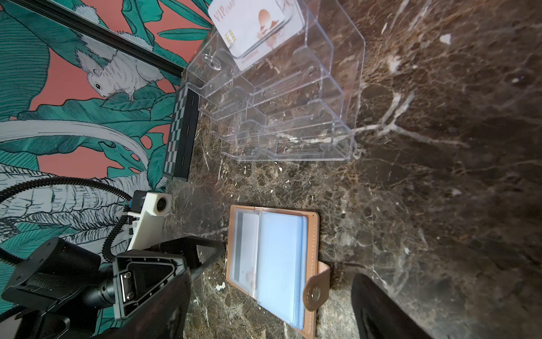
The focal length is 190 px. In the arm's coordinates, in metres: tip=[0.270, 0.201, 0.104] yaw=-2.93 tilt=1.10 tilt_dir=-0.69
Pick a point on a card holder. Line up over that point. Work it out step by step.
Card holder: at (247, 217)
Spot straight below the gripper: (356, 267)
Offset right in the picture ≈ -0.138 m
Offset up in the picture ≈ 0.048 m
Picture right, in the arm's axes = (cos(yaw), sin(yaw)) = (cos(-2.93), sin(-2.93)) = (-0.978, -0.210)
Picture up, in the arm's axes = (-sin(yaw), cos(yaw)) = (0.210, -0.978)
Move = offset right * picture right + offset up * picture up = -0.138 * (-0.978, -0.210) + 0.048 * (0.210, -0.978) = (0.145, -0.018) m
Goal = tip + move = (0.270, 0.201) + (0.145, -0.018) = (0.415, 0.183) m
Length of the move = sqrt(0.145^2 + (-0.018)^2) = 0.146 m
Already lined up (within 0.02 m)? 0.146 >= 0.02, so no
